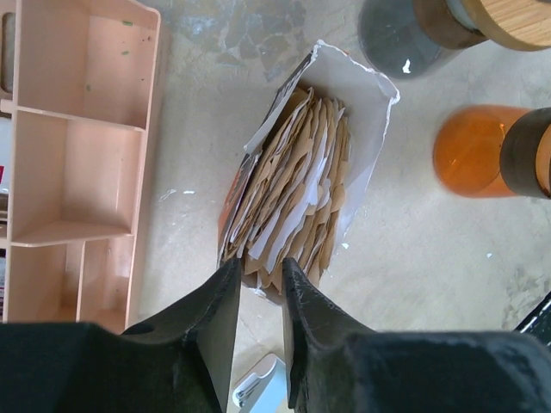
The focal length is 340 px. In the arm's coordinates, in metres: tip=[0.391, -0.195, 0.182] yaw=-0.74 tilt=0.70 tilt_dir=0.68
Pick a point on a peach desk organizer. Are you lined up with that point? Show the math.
Peach desk organizer: pixel (83, 107)
Where the gripper would land if lowered straight down: (256, 249)
Gap right in the image: about -0.131 m
Gap up in the image: about 0.089 m
Image right, in the arm's axes = (cos(yaw), sin(yaw)) = (cos(-0.74), sin(-0.74)) = (0.738, -0.674)
Image up, in the arm's axes = (-sin(yaw), cos(yaw)) = (0.674, 0.738)
Move = gap right * image right + gap up * image up = -0.131 * (0.738, -0.674) + 0.089 * (0.674, 0.738) = (-0.037, 0.154) m
Target = tip + move = (0.391, -0.195) + (-0.037, 0.154) = (0.354, -0.041) m
Distance to move = sqrt((-0.037)^2 + 0.154^2) = 0.158 m
Lined up (within 0.02 m)? 0.158 >= 0.02, so no
